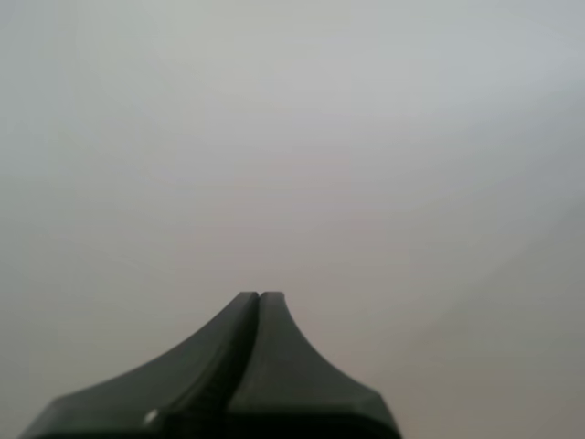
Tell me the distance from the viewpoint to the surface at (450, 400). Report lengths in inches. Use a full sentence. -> Seen from the camera, the surface at (450, 400) lies at a depth of 20.4 inches.
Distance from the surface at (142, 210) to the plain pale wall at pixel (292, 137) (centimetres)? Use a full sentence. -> The segment joining the plain pale wall at pixel (292, 137) and the surface at (142, 210) has a length of 22.5 centimetres.
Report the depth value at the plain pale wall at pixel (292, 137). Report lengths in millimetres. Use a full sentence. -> The plain pale wall at pixel (292, 137) is at a depth of 476 millimetres.
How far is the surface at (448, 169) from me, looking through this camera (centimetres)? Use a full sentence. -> The distance between the lens and the surface at (448, 169) is 49.0 centimetres.
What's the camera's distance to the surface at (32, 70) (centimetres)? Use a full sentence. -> The surface at (32, 70) is at a depth of 46.2 centimetres.
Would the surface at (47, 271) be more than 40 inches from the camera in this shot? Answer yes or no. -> no
